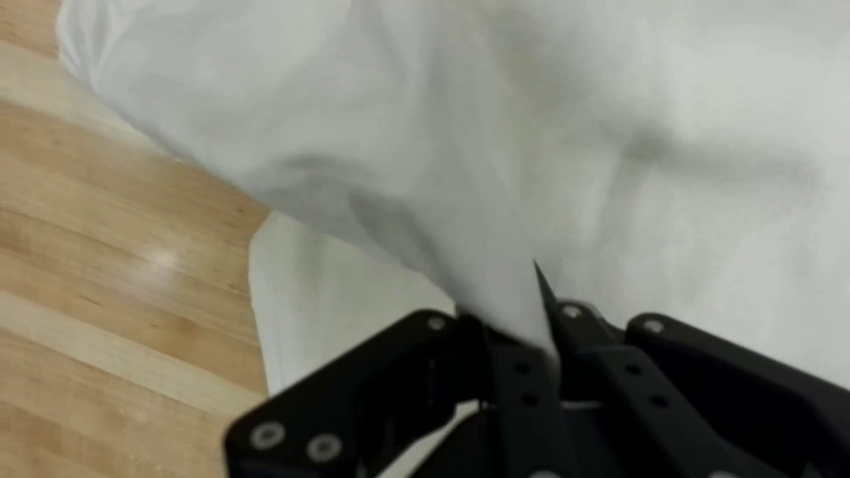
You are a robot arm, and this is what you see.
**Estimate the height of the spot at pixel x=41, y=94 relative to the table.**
The spot at pixel x=41, y=94 is 0.000 metres above the table.

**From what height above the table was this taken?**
The lens's height over the table is 0.193 metres.

